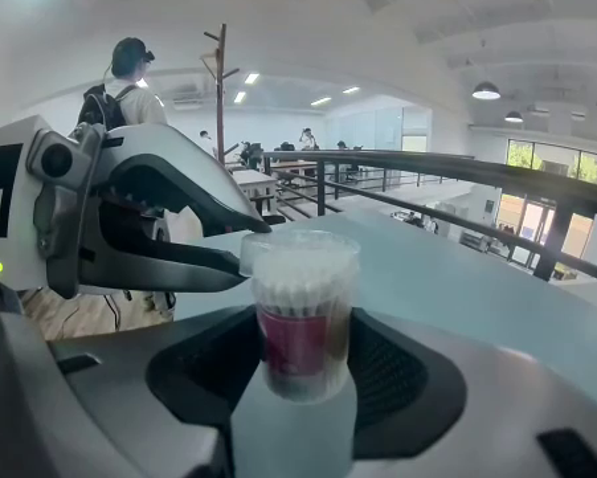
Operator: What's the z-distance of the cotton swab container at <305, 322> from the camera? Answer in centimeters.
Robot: 8.4 cm
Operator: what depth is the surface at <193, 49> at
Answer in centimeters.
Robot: 169.8 cm
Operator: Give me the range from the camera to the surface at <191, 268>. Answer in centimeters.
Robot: 9.0 cm
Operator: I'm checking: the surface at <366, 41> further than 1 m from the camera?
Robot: Yes
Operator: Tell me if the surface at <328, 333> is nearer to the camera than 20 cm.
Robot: Yes
